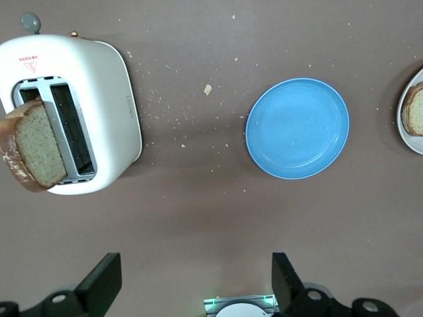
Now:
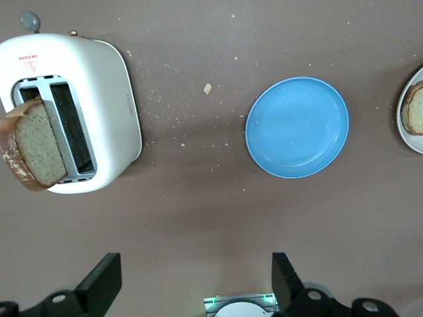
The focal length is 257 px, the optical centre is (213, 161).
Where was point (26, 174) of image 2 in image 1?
[25, 175]
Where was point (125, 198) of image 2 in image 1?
[125, 199]
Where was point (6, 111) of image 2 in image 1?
[7, 112]
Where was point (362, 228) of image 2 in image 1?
[362, 229]
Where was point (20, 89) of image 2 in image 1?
[21, 90]
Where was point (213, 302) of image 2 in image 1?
[213, 303]
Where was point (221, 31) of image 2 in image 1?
[221, 32]
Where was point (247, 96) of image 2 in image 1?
[247, 97]
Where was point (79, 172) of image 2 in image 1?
[79, 173]
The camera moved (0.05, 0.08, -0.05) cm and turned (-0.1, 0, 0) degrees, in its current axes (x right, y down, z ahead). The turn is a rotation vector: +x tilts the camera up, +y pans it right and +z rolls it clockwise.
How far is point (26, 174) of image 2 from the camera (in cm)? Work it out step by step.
Same point in image 1: (25, 175)
Lens distortion: small
With the camera's turn undone = (25, 175) rotated by (0.1, 0, 0) degrees = (25, 175)
Disparity in x = 25 − 26 = -1 px, too small to triangulate
Depth ≈ 29.9 cm
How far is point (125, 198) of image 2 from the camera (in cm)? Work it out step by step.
Same point in image 1: (125, 199)
Lens distortion: small
With the camera's turn undone = (125, 199) rotated by (0.1, 0, 0) degrees = (125, 199)
Disparity in y = 199 − 198 = 1 px, too small to triangulate
Depth ≈ 56.7 cm
